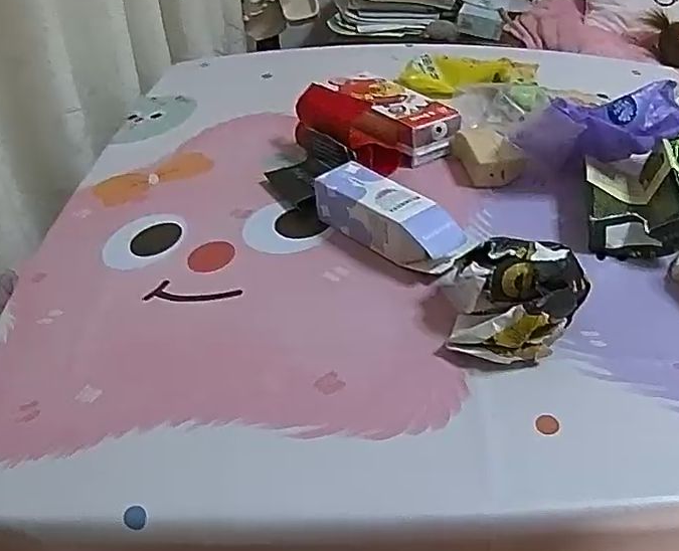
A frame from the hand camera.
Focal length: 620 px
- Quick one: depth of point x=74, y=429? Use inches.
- Maybe 12.8 inches.
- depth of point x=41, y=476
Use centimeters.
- Somewhere near 30.2 centimeters.
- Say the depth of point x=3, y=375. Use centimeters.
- It's 36.7 centimeters away.
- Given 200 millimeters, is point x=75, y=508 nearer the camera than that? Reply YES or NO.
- NO.
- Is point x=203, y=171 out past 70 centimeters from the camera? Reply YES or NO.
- NO.
